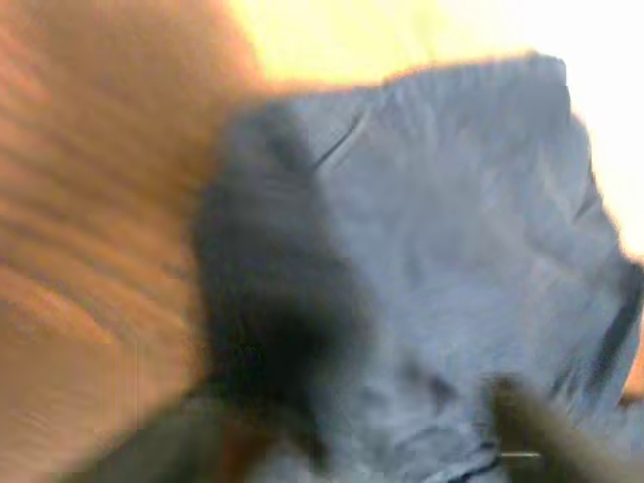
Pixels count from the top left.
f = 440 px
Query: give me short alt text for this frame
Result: Blurry grey-blue cloth lying on a wooden surface.
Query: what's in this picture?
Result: A blurry close-up of a crumpled grey-blue piece of fabric on a brown wood-grain surface, with bright light at the top right and blurred gripper parts along the bottom edge.
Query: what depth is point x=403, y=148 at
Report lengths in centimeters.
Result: Roughly 26.5 cm.
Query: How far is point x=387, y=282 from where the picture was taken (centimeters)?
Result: Approximately 24.9 cm.
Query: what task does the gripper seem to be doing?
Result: Handling a piece of cloth, maybe folding it
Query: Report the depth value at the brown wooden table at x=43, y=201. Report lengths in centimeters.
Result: About 15.9 cm from the camera.
